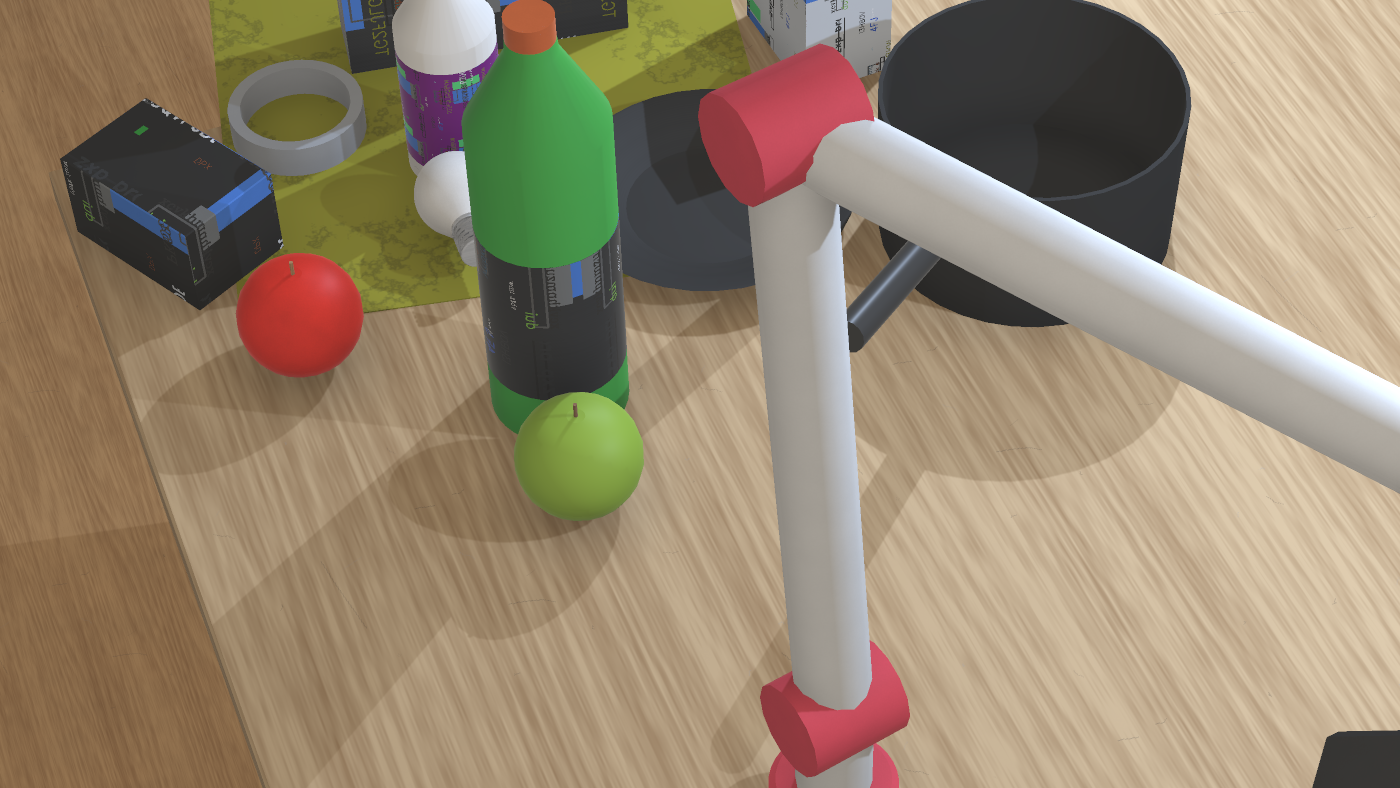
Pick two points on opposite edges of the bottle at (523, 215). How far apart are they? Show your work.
Physical size ~ 8.5 cm
Edge pixels: (472, 221), (617, 206)
Apparent size = sqrt((617 - 472)**2 + (221 - 206)**2) = 146 px
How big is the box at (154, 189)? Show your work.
Physical size ~ 14.2 cm
Edge pixels: (82, 143), (264, 260)
Apparent size = sqrt((264 - 82)**2 + (260 - 143)**2) = 216 px
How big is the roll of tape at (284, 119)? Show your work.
Physical size ~ 9.1 cm
Edge pixels: (231, 128), (363, 106)
Apparent size = sqrt((363 - 231)**2 + (128 - 106)**2) = 134 px
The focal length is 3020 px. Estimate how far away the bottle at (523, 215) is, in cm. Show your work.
Distance from the camera = focal length * physical size / apparent size = 3020 * 8.5 / 146 = 175.8 cm
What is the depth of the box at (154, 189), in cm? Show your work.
Distance from the camera = focal length * physical size / apparent size = 3020 * 14.2 / 216 = 198.5 cm
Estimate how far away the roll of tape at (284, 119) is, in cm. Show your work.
Distance from the camera = focal length * physical size / apparent size = 3020 * 9.1 / 134 = 205.1 cm
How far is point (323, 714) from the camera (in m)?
1.756
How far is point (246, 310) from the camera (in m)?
1.898
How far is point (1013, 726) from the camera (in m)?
1.738
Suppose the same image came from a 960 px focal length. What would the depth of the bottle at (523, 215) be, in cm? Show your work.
Distance from the camera = focal length * physical size / apparent size = 960 * 8.5 / 146 = 55.9 cm
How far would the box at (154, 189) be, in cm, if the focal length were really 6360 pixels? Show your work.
Distance from the camera = focal length * physical size / apparent size = 6360 * 14.2 / 216 = 418.1 cm
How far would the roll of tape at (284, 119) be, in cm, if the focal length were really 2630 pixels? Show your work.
Distance from the camera = focal length * physical size / apparent size = 2630 * 9.1 / 134 = 178.6 cm
